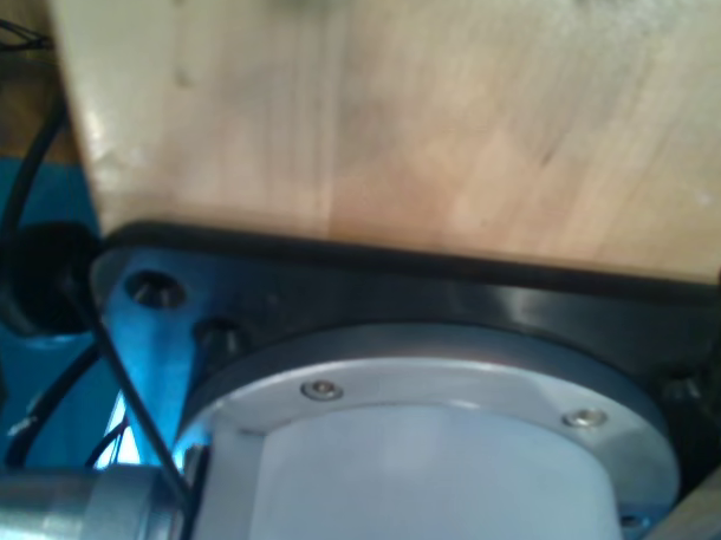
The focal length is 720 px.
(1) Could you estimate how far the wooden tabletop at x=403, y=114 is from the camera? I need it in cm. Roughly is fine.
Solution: 11 cm
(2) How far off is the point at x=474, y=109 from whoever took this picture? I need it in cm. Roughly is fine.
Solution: 11 cm
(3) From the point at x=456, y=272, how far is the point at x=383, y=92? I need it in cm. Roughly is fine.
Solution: 4 cm
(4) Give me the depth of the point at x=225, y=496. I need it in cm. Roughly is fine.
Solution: 15 cm
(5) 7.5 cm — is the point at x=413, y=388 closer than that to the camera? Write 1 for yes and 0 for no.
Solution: 0
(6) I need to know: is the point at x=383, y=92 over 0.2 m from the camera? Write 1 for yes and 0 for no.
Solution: 0
